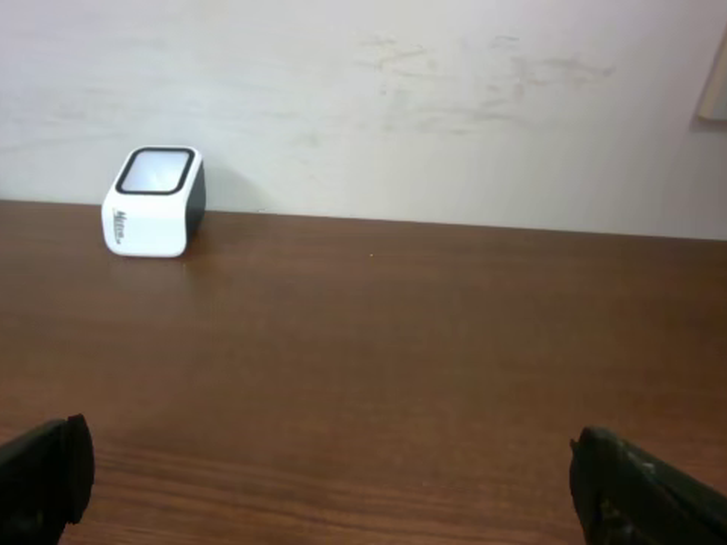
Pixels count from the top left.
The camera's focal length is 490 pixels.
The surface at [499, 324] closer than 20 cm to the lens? No
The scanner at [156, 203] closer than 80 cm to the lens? Yes
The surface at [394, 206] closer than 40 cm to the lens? No
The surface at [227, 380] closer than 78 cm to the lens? Yes
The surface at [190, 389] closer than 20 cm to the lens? No
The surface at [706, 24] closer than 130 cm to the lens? Yes
